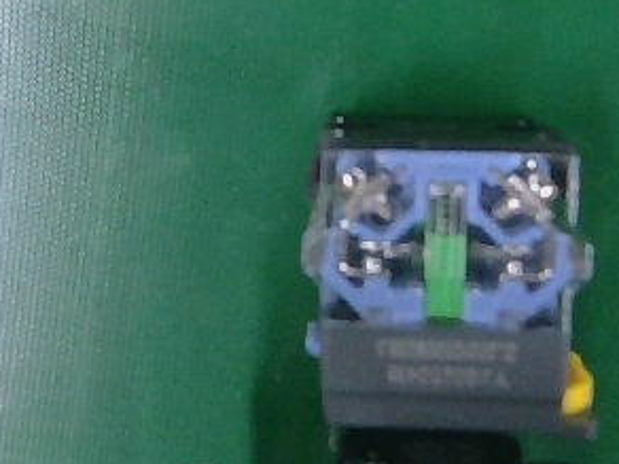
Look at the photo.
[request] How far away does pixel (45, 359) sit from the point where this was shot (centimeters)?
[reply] 16.1 cm.
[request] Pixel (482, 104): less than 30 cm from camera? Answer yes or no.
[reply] Yes.
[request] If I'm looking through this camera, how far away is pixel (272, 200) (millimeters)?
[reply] 154 mm.
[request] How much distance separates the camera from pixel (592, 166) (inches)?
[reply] 6.0 in.
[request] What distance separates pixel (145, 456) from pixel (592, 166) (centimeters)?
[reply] 8.6 cm.
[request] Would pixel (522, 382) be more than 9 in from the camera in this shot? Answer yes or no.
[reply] No.
